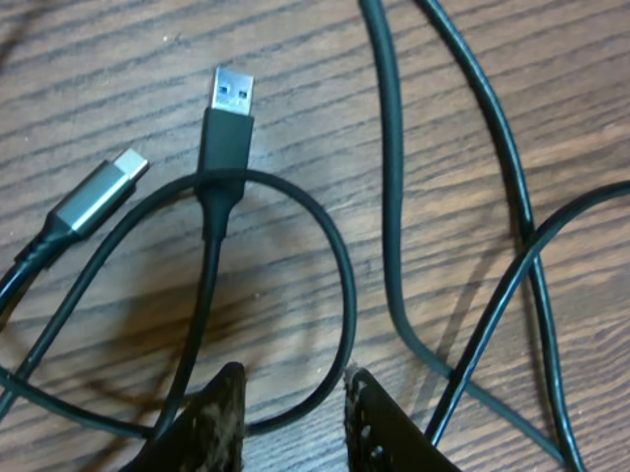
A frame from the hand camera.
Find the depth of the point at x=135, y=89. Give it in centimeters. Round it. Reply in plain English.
From the lens, the point at x=135, y=89 is about 12 centimeters away.
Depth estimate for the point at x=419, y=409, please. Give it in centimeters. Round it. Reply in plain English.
The point at x=419, y=409 sits 14 centimeters from the camera.
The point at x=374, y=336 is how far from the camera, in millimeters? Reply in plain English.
From where the picture was taken, the point at x=374, y=336 is about 140 millimeters away.
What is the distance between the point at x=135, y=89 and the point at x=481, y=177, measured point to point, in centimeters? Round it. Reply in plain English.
The point at x=135, y=89 and the point at x=481, y=177 sit about 12 centimeters from each other.
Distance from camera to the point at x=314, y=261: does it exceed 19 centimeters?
No
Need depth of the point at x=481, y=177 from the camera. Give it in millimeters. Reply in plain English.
Measured from the camera, the point at x=481, y=177 is 151 millimeters away.
